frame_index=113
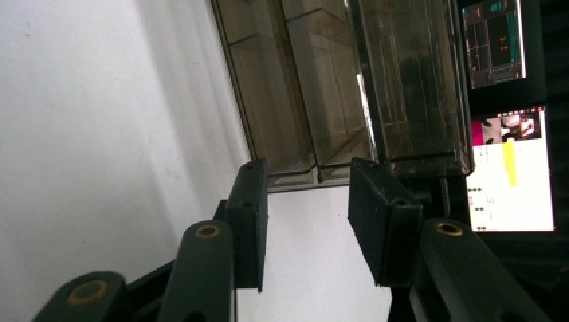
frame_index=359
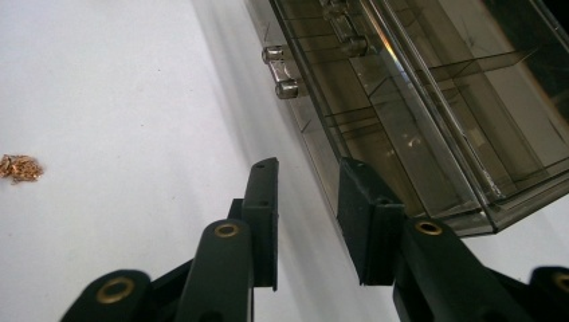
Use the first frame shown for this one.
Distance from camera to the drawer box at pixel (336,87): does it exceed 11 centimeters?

yes

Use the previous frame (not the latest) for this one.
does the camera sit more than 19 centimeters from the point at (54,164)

no

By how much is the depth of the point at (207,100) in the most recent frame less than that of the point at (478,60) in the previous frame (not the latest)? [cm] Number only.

85.5

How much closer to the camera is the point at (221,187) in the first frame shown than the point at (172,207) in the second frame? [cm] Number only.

4.3

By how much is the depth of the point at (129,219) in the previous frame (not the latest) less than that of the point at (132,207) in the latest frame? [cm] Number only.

7.9

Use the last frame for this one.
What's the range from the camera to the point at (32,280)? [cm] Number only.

15.3

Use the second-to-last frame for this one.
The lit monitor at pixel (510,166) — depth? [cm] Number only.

111.5

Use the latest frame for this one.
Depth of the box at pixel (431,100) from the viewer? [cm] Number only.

12.7

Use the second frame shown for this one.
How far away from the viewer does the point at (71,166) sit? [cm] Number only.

17.6

